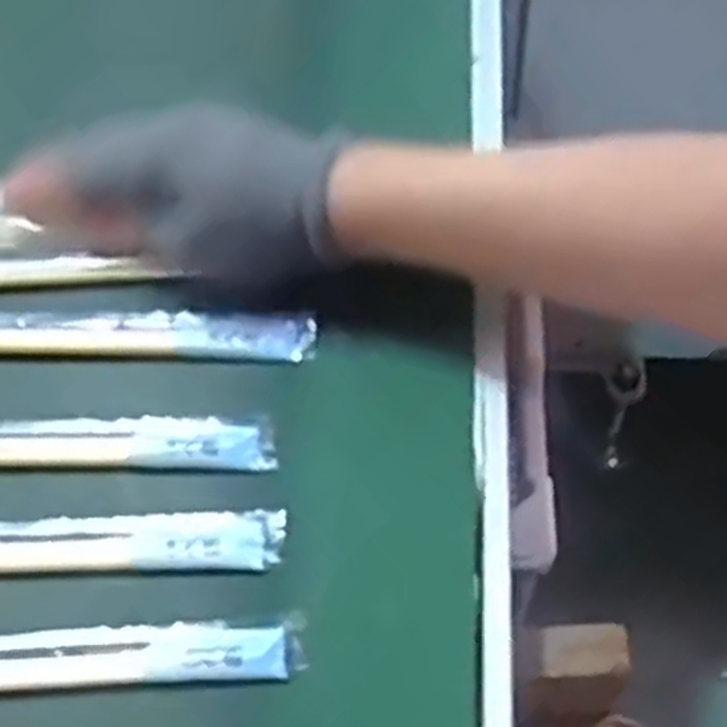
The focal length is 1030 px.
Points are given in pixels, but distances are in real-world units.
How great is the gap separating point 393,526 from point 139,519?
0.10 meters

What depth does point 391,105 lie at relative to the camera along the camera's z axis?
55.0 cm

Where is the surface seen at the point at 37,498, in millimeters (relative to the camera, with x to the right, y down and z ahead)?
(-129, 56, 426)

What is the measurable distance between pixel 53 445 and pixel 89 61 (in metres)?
0.25

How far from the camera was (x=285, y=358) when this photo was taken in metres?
0.46

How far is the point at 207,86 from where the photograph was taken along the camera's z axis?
1.913 ft

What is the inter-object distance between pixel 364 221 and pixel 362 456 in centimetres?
9.6

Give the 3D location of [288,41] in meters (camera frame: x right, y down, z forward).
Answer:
(-0.035, -0.157, 0.563)

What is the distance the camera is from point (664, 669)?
1051 millimetres

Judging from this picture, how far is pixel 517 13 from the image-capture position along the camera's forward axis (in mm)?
742

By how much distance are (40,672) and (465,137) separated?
32.5cm

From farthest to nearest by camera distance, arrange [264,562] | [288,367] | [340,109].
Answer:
[340,109]
[288,367]
[264,562]

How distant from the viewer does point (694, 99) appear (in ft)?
2.58

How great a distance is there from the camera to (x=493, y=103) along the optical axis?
548 mm

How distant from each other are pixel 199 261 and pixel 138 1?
0.18 m

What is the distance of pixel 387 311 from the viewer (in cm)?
46.6

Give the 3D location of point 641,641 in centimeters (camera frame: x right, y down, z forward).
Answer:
(30.6, 30.5, 108.4)

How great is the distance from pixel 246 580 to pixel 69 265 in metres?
0.17

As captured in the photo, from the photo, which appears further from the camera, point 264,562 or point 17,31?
point 17,31

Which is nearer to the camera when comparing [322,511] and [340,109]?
[322,511]

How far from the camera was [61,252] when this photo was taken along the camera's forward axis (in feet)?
1.59

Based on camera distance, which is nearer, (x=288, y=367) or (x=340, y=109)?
(x=288, y=367)

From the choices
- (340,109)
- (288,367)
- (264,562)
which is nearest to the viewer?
(264,562)
